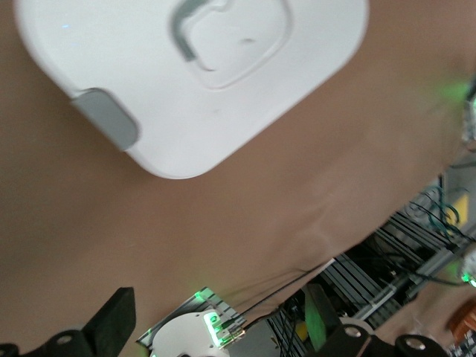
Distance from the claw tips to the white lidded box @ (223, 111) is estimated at twenty-two centimetres.
